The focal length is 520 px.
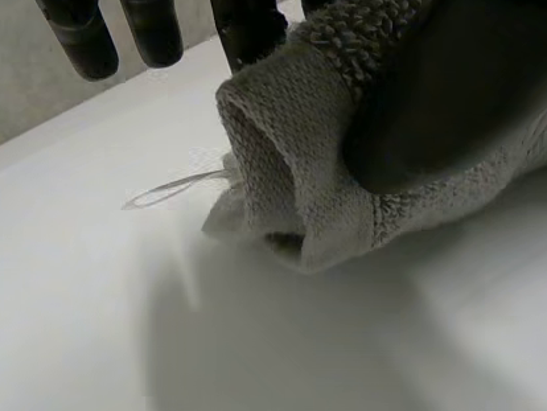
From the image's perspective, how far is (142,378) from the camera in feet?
0.630

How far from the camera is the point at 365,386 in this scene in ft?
0.495

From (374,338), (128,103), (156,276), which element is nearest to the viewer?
(374,338)

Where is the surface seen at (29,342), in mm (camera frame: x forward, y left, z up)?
(243, 110, -63)

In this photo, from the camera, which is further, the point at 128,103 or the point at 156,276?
the point at 128,103

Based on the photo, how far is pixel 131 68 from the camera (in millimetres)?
628

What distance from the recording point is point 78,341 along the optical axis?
0.228 metres

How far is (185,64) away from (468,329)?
0.484 meters

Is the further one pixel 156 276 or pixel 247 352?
pixel 156 276

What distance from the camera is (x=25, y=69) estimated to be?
0.597 m

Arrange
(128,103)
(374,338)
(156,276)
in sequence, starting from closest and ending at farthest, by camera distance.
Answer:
(374,338) < (156,276) < (128,103)

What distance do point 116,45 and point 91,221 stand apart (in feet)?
1.175

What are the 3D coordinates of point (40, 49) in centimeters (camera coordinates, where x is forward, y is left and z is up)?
(59.3, 25.5, 17.1)

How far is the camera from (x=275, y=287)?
0.203 m

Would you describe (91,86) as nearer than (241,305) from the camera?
No

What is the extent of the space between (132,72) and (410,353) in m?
0.557

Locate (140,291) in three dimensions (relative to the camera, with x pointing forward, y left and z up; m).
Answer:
(0.238, 0.059, -0.039)

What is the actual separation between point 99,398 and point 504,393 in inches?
5.52

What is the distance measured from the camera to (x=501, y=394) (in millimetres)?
131

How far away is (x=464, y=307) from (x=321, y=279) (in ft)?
0.184

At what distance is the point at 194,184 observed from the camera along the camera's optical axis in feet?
0.997

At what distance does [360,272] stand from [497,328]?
55 millimetres

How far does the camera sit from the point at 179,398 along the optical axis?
17.7cm
